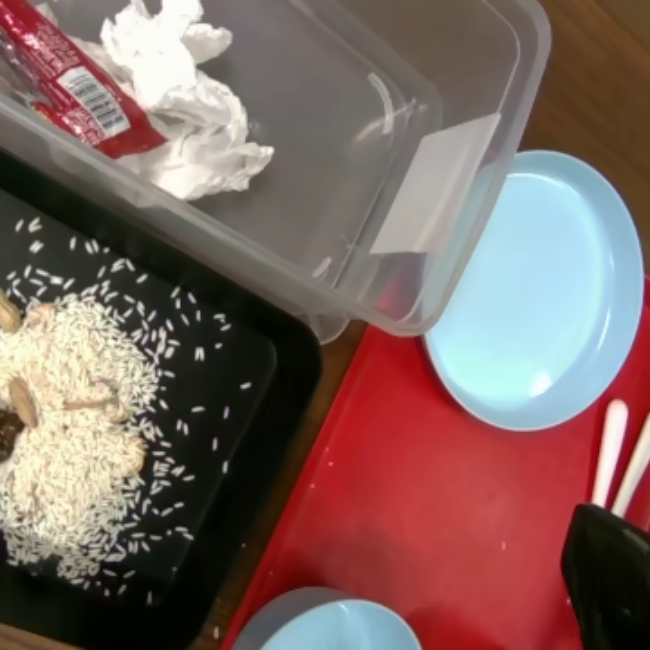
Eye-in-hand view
### To approach the red tray at pixel x=425, y=517, should a gripper at the image's centre head right or left in the picture?
A) right B) left
A

### Want the red tray at pixel x=425, y=517 farther from the image centre? Push it from which side, right or left?
A) right B) left
B

### Which side of the gripper, right or left, faces away from the red-and-white wrapper in the camera image?
A) right B) left
A

